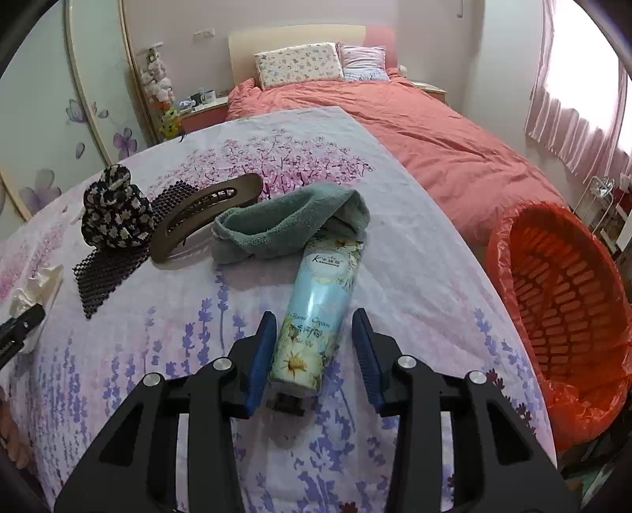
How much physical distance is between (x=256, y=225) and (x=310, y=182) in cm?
8.1

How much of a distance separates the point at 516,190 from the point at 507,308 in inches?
31.55

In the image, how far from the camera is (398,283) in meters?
0.139

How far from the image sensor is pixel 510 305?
0.425 ft

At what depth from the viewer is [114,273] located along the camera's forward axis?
15.4 centimetres

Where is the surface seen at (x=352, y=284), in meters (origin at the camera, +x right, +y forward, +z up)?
(0.021, 0.141, -0.016)

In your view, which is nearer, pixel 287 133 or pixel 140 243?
pixel 140 243

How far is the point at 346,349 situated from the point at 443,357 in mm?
53

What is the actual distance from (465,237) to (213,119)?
1.839 m

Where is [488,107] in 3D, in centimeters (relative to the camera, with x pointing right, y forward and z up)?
(193.7, 181.4, 169.5)

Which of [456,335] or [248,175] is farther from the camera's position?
[248,175]

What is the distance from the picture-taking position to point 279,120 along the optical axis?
1.066 ft

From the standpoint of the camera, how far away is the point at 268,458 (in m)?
0.083

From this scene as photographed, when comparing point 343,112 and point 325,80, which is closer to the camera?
point 343,112

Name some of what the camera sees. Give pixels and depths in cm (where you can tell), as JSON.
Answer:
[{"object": "black mesh mat", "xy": [107, 273]}, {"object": "brown hair clip", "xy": [206, 212], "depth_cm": 15.9}, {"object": "tube", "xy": [320, 311], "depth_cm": 10.6}, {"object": "red basket", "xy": [561, 288]}, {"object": "floral scrunchie", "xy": [116, 209], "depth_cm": 14.2}, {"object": "green towel", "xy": [284, 225], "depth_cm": 14.1}]

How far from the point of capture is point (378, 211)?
17.9cm

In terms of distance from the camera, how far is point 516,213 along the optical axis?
0.190m

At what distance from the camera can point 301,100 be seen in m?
1.226
